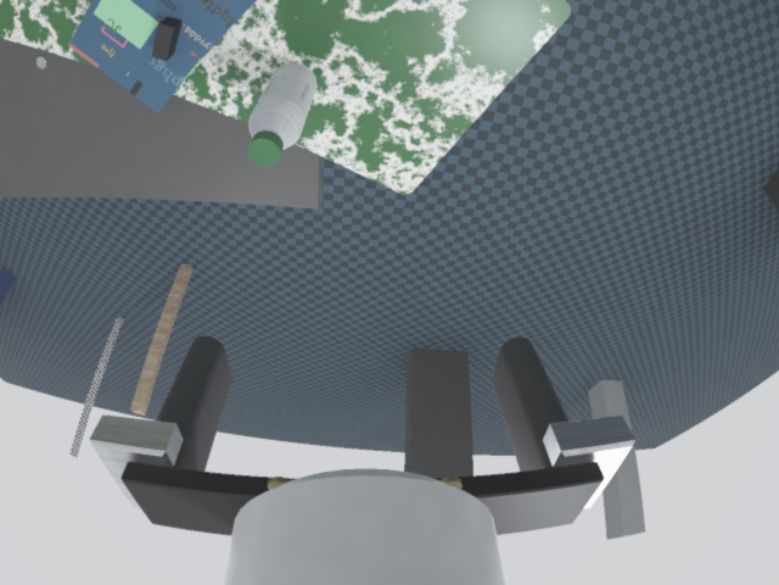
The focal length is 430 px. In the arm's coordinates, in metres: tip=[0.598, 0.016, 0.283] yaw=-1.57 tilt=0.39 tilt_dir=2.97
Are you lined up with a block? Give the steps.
Block: pixel (167, 38)
Spot straight below the gripper: (386, 8)
Offset right in the image ≈ -0.221 m
Offset up in the image ≈ -0.007 m
Image right, in the arm's axes = (cos(yaw), sin(yaw)) = (cos(-1.57), sin(-1.57)) = (0.001, -1.000)
Image up, in the arm's axes = (-sin(yaw), cos(yaw)) = (1.000, 0.001)
Move = offset right · image right + offset up · image up = -0.221 · (0.001, -1.000) + (-0.007) · (1.000, 0.001) = (-0.007, 0.221) m
Target = tip + move = (0.598, 0.016) + (-0.007, 0.221) = (0.591, 0.237) m
Length of the move = √((-0.007)² + 0.221²) = 0.221 m
Lined up (within 0.02 m)? 0.221 ≥ 0.02, so no
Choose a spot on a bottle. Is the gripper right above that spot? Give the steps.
Bottle: pixel (280, 112)
Spot straight below the gripper: (386, 8)
Offset right in the image ≈ -0.091 m
Offset up in the image ≈ -0.069 m
Image right, in the arm's axes = (cos(yaw), sin(yaw)) = (cos(-1.57), sin(-1.57)) = (0.001, -1.000)
Image up, in the arm's axes = (-sin(yaw), cos(yaw)) = (1.000, 0.001)
Move = offset right · image right + offset up · image up = -0.091 · (0.001, -1.000) + (-0.069) · (1.000, 0.001) = (-0.069, 0.091) m
Target = tip + move = (0.598, 0.016) + (-0.069, 0.091) = (0.529, 0.107) m
Length of the move = √((-0.069)² + 0.091²) = 0.114 m
Lined up (within 0.02 m)? 0.114 ≥ 0.02, so no
